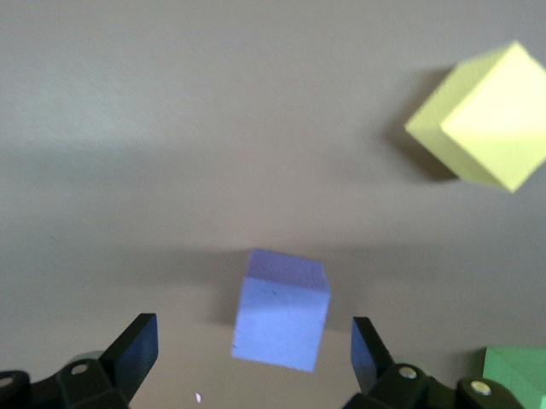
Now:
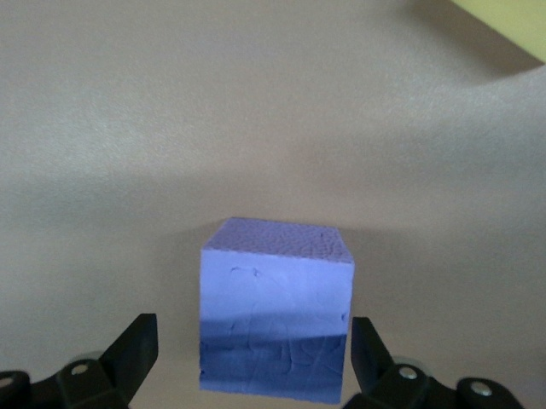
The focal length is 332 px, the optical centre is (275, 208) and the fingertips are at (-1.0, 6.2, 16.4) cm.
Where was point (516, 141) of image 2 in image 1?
[435, 222]
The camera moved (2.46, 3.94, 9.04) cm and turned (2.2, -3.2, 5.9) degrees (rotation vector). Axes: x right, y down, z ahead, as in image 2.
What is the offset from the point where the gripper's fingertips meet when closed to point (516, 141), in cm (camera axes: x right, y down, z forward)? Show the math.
Same point in image 1: (435, 222)
Lens distortion: small
With the camera's turn undone = (435, 222) rotated by (-2.2, 3.2, -5.9) degrees = (460, 217)
Shift in y = 217 - 141 = 76 px
Pixels from centre = 217 - 208 = 9 px
Depth = (focal length × move down - pixels from centre × move ahead) / shift = (332 × 3.94 - 9 × 9.04) / 76 = (1308.08 - 81.36) / 76 = 1226.72 / 76 = 16.1 cm
Right of the camera = (x - centre x) × depth / focal length = (516 - 275) × 16.1 / 332 = 11.7 cm
Down from the camera = (y - centre y) × depth / focal length = (141 - 208) × 16.1 / 332 = -3.2 cm
From the fingertips = (right, down, depth) - fingertips = (11.7, -3.2, 16.1) - (-1.0, 6.2, 16.4) = (12.7, -9.4, -0.3) cm
If I closed now, would that point be between the fingertips? no
